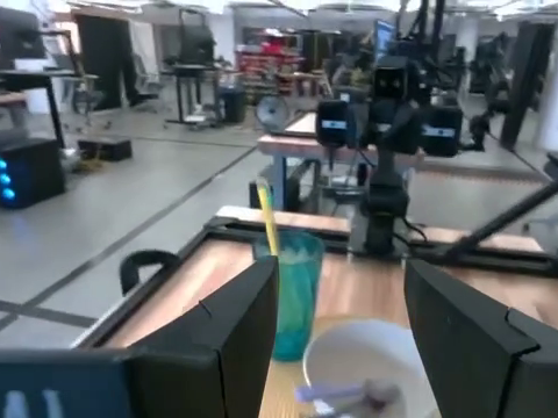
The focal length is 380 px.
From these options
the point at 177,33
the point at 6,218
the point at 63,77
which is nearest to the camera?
the point at 6,218

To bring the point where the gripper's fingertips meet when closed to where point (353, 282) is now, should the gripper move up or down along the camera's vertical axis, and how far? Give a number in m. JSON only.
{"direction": "down", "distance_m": 0.121}

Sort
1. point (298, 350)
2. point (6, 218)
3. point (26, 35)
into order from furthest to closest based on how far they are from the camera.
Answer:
1. point (26, 35)
2. point (6, 218)
3. point (298, 350)

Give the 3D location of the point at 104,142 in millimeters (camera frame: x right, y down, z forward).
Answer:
(-2206, -849, 5015)

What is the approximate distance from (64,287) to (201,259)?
197.7 centimetres

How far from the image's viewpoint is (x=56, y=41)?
479.9cm

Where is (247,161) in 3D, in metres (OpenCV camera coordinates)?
(-0.407, -0.623, 5.075)

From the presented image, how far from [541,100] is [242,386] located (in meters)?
5.663

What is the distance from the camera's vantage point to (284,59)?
17.713 feet

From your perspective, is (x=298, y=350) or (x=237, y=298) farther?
(x=298, y=350)

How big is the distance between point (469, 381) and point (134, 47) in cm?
670.8

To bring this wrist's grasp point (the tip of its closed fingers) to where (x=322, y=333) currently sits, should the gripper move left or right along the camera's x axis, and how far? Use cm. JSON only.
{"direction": "right", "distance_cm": 3.4}

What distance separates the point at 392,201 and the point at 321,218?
0.958 ft

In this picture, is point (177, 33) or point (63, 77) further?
point (177, 33)

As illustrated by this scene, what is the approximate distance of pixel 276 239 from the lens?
0.422 meters

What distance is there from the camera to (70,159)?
15.259 ft

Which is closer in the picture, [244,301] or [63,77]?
[244,301]

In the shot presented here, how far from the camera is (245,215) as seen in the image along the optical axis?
0.986m

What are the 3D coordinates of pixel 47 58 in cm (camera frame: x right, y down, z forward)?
(-272.3, -178.0, 471.9)

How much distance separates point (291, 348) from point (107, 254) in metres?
2.565

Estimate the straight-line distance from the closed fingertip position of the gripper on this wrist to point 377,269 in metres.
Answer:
0.676

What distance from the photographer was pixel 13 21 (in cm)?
425.8

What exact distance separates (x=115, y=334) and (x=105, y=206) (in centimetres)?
333.4

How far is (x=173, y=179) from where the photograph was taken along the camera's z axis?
4384 mm

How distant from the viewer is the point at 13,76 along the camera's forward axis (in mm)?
4204

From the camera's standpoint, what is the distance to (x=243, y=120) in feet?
19.890

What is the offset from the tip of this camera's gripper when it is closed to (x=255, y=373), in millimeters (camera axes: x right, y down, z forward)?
(-26, 15, -28)
